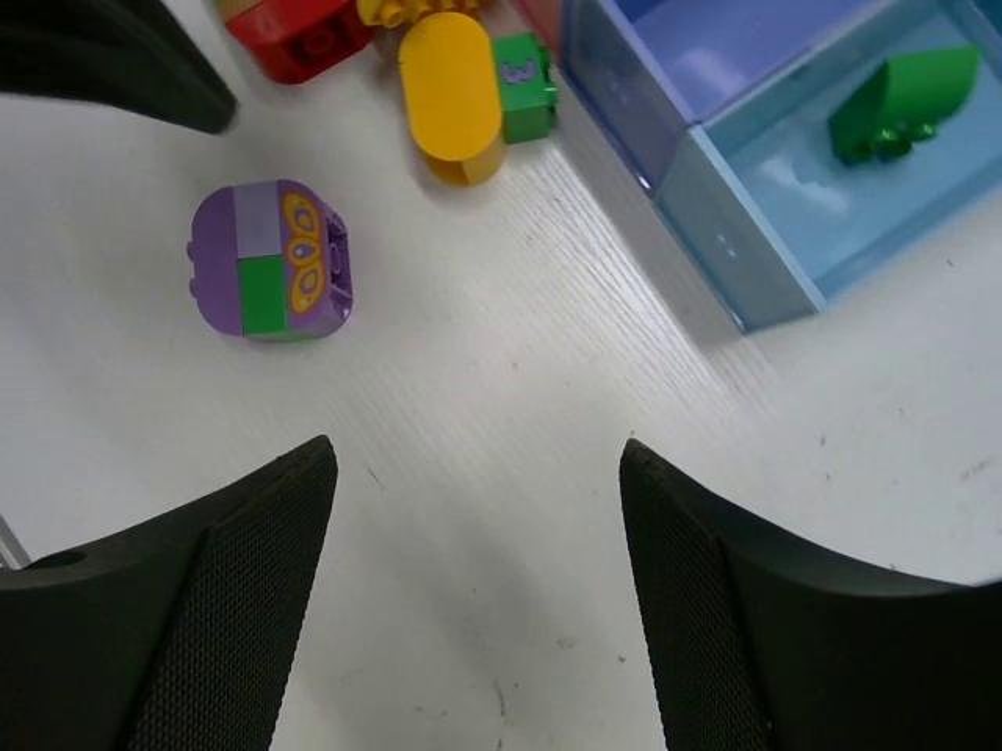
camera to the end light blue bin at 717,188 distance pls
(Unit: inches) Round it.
8
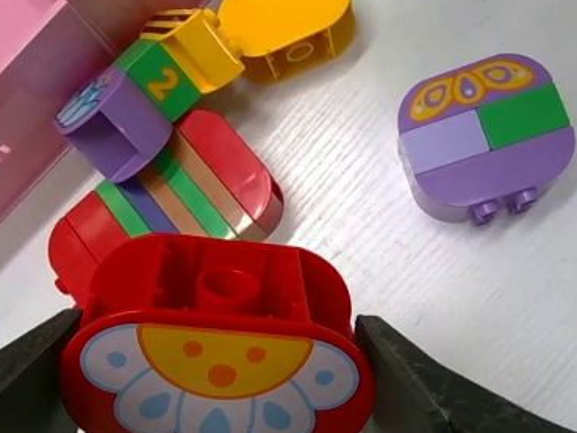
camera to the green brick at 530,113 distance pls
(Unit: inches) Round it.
10
